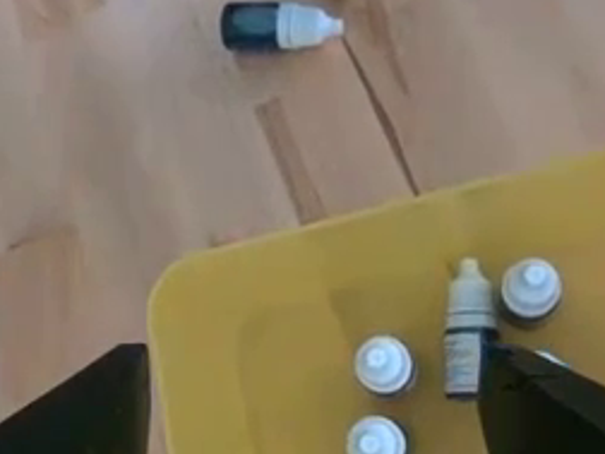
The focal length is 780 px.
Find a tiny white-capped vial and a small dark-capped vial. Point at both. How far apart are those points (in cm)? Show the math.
Tiny white-capped vial: at (531, 279), depth ≈ 23.8 cm
Small dark-capped vial: at (265, 27), depth ≈ 31.1 cm
Offset across the image ≈ 12.7 cm
Depth offset = 31.1 − 23.8 = 7.3 cm
Distance = √(offset across the image² + depth offset²) = √(12.7² + 7.3²) = 14.6 cm
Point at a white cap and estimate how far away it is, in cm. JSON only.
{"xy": [375, 438], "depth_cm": 23.6}
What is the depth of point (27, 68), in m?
0.36
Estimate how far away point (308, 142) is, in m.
0.31
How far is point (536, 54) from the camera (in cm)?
29.6
